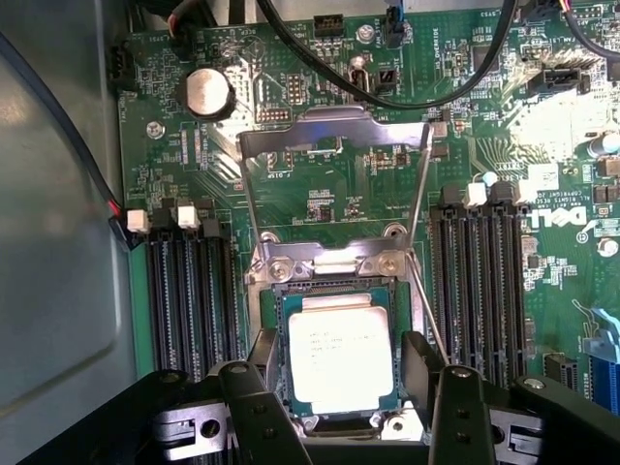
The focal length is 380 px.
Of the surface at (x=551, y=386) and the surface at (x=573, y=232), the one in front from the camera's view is the surface at (x=551, y=386).
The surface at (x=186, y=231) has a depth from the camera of 156 mm.
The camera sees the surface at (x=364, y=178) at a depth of 167 mm.
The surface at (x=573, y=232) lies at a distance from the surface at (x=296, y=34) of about 150 mm.
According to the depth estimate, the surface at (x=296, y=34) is 166 mm from the camera.
